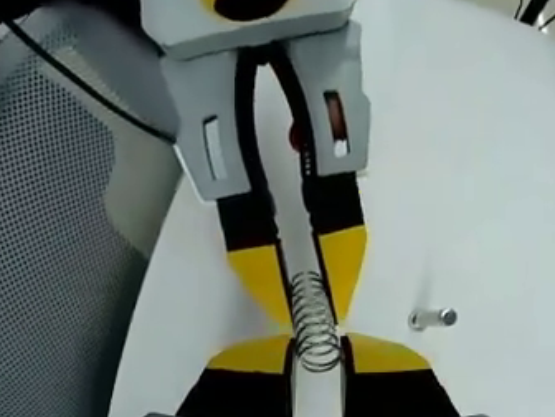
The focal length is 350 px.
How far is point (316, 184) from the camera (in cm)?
14.5
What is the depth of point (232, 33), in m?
0.111
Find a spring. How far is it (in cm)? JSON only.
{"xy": [316, 331], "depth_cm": 12.6}
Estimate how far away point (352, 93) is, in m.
0.138
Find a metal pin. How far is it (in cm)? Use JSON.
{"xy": [422, 318], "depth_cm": 22.6}
